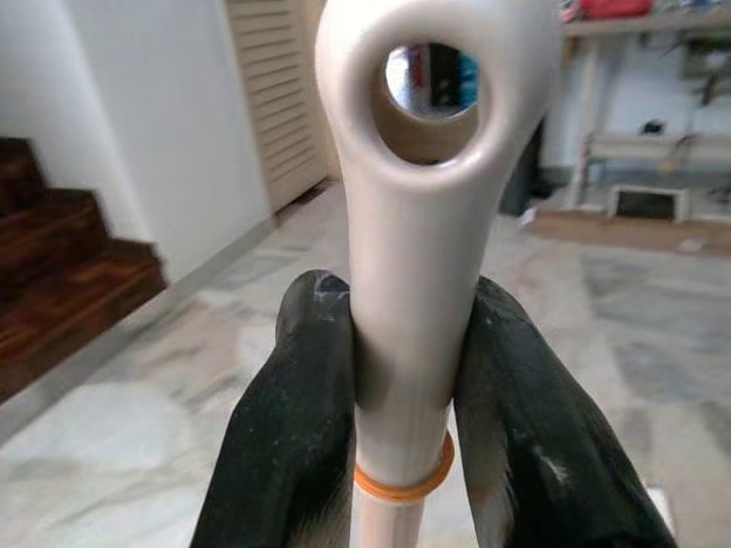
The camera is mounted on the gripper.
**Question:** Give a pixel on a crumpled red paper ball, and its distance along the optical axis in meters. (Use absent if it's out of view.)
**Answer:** absent

**Question:** Please report the distance between the lens and the spot at pixel (653, 419). (in meters) Just the number.
**Answer:** 1.004

**Question:** What's the distance to the broom handle located at (411, 228) from the camera position? (in meters) Just the number. (Use absent if it's out of view.)
**Answer:** 0.065

**Question:** What's the depth to the spot at pixel (418, 348)? (in meters) Just the number.
**Answer:** 0.079

